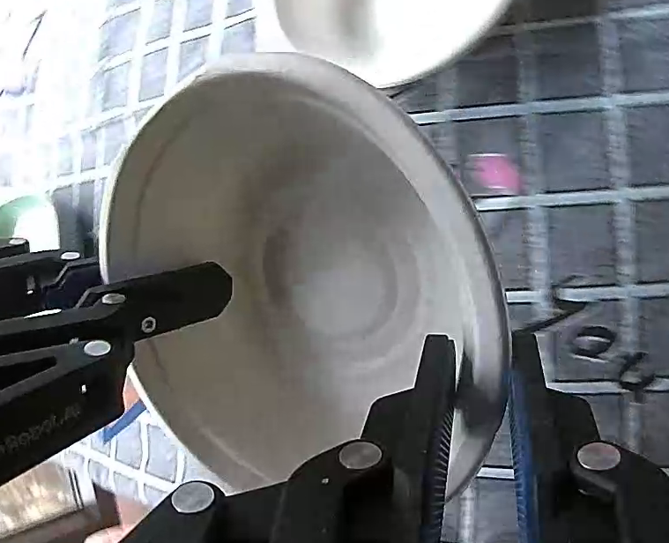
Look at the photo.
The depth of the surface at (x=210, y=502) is seventy-eight millimetres.
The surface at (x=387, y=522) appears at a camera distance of seventy-five millimetres.
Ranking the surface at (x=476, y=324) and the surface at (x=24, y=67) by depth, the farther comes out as the surface at (x=24, y=67).
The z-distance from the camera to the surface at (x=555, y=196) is two hundred twenty-eight millimetres.
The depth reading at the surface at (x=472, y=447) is one hundred seventeen millimetres.
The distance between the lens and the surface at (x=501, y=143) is two hundred thirty-nine millimetres.
